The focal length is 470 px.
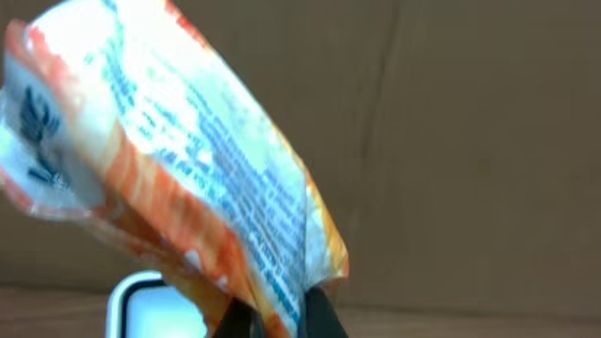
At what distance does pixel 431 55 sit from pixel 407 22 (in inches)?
1.14

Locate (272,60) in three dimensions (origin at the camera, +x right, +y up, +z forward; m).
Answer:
(-0.018, 0.070, 0.297)

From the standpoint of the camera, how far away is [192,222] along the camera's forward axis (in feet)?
0.256

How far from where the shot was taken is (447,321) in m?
0.446

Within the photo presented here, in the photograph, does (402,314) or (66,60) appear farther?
(402,314)

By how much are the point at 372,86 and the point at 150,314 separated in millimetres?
221

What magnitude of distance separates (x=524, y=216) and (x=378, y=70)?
0.606 feet

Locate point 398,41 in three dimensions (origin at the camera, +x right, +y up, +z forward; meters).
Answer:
(0.060, 0.079, 0.288)

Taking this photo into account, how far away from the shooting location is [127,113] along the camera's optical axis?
75 mm

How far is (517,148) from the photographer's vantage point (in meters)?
0.341

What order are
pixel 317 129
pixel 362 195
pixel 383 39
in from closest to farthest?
pixel 383 39, pixel 317 129, pixel 362 195

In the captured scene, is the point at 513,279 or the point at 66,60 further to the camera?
the point at 513,279

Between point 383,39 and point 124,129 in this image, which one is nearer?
point 124,129

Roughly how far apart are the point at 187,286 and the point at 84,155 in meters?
0.031

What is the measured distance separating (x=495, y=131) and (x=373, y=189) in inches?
3.84

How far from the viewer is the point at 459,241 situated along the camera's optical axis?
1.324ft

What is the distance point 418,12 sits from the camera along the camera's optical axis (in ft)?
0.902

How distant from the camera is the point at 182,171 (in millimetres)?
78

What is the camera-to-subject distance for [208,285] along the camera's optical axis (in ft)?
0.276

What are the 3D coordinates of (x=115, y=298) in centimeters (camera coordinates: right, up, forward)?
(-13.3, -9.2, 34.0)

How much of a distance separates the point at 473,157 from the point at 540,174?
55 mm

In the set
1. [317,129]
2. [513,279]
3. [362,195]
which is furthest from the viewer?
[513,279]

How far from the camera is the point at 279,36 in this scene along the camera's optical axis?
0.287m
